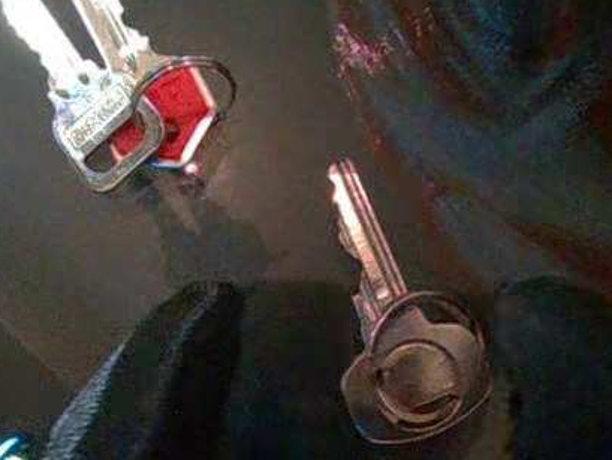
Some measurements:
Operator: How far does the camera sit from the surface at (255, 35)?
Robot: About 0.131 m.
Operator: Is the surface at (262, 42) nearer to the camera than the single dark-headed key located at (392, 336), or the other way round?
Robot: Looks like the single dark-headed key located at (392, 336).
Operator: How far is the surface at (258, 128) from where the picture was taken?
Robot: About 0.126 m.
Operator: what is distance of the surface at (467, 111) to the camera
Robot: 0.129 m.
